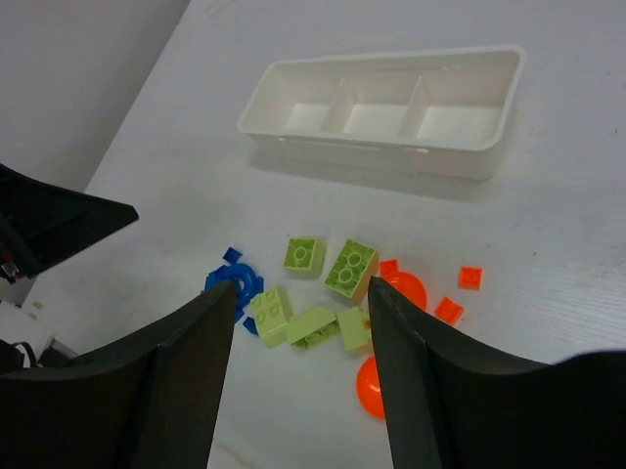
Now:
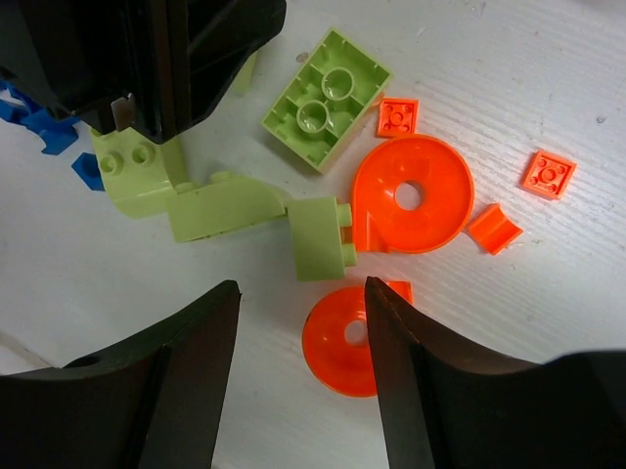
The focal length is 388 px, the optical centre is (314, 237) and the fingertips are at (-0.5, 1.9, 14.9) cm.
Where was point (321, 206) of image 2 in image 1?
[352, 312]
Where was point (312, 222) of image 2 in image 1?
[349, 320]
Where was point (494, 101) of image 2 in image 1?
[434, 250]
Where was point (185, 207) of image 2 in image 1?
[292, 327]
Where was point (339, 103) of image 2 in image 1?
[356, 267]
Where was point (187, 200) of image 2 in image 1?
[293, 323]
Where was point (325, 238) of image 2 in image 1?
[356, 328]
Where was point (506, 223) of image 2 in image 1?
[453, 305]
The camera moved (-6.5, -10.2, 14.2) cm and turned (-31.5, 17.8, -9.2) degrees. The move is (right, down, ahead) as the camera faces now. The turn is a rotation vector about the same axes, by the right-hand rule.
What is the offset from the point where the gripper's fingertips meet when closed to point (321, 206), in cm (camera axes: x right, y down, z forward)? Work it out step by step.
Same point in image 1: (352, 312)
Lens distortion: small
With the camera's turn undone = (352, 312) rotated by (31.5, -17.8, 9.2) degrees = (231, 85)
Parallax in y = 85 − 206 = -121 px
Pixels from centre = 85 − 237 = -152 px
Depth = (focal length × move down − pixels from centre × move ahead) ÷ parallax = (388 × (-10.2) − (-152) × 14.2) ÷ (-121) = (-3957.6 − (-2158.4)) ÷ (-121) = -1799.2 ÷ (-121) = 14.9 cm
Right of the camera = (x − centre x) × depth ÷ focal length = (321 − 314) × 14.9 ÷ 388 = 0.3 cm
Down from the camera = (y − centre y) × depth ÷ focal length = (206 − 237) × 14.9 ÷ 388 = -1.2 cm
Offset = (right, down, depth) − fingertips = (0.3, -1.2, 14.9) − (-0.5, 1.9, 14.9) = (0.8, -3.1, 0.0) cm
Would the fingertips close on that exact spot? no
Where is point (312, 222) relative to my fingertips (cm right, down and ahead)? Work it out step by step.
Same point in image 1: (349, 320)
Lens distortion: small
With the camera's turn undone = (349, 320) rotated by (31.5, -17.8, 9.2) degrees = (227, 93)
Parallax in y = 93 − 222 = -129 px
Pixels from centre = 93 − 237 = -144 px
Depth = (focal length × move down − pixels from centre × move ahead) ÷ parallax = (388 × (-10.2) − (-144) × 14.2) ÷ (-129) = (-3957.6 − (-2044.8)) ÷ (-129) = -1912.8 ÷ (-129) = 14.8 cm
Right of the camera = (x − centre x) × depth ÷ focal length = (312 − 314) × 14.8 ÷ 388 = -0.1 cm
Down from the camera = (y − centre y) × depth ÷ focal length = (222 − 237) × 14.8 ÷ 388 = -0.6 cm
Offset = (right, down, depth) − fingertips = (-0.1, -0.6, 14.8) − (-0.5, 1.9, 14.9) = (0.4, -2.5, -0.1) cm
Would the fingertips close on that exact spot? no
